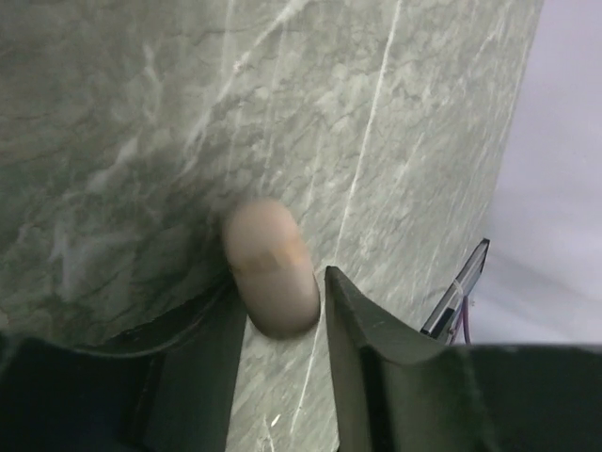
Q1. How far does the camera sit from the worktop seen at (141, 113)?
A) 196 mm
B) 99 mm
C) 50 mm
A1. B) 99 mm

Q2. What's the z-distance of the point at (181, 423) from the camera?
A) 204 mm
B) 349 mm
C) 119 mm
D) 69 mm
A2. D) 69 mm

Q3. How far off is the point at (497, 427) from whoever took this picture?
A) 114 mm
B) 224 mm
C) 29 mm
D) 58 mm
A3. C) 29 mm

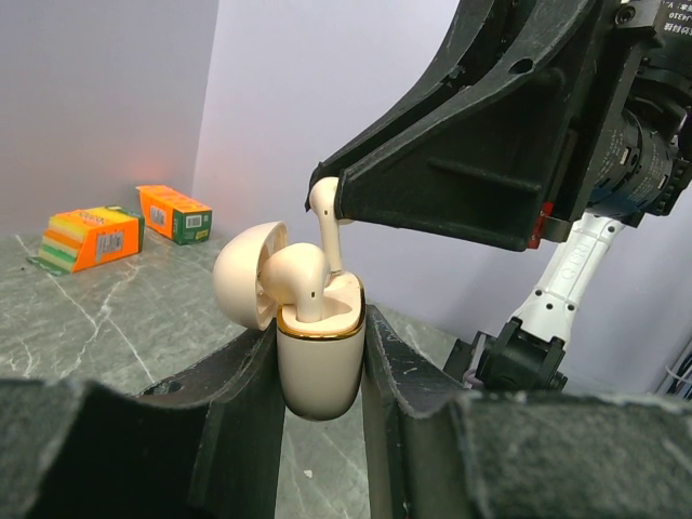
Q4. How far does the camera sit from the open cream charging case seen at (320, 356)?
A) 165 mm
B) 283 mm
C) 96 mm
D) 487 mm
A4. C) 96 mm

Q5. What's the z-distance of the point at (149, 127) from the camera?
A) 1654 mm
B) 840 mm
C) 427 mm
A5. B) 840 mm

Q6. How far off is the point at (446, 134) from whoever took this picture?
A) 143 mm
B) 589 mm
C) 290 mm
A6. A) 143 mm

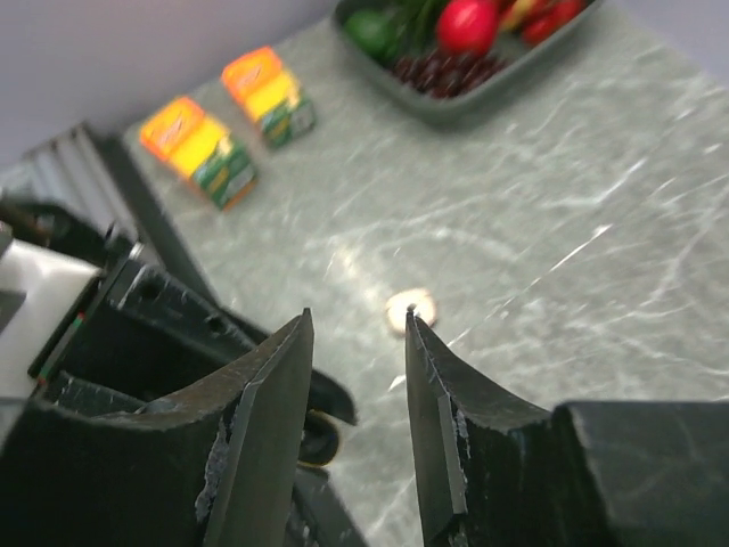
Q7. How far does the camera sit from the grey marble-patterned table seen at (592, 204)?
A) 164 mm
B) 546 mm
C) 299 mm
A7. B) 546 mm

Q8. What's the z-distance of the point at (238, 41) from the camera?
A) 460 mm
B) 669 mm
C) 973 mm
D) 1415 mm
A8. B) 669 mm

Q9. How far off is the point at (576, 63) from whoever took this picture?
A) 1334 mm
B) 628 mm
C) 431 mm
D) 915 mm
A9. B) 628 mm

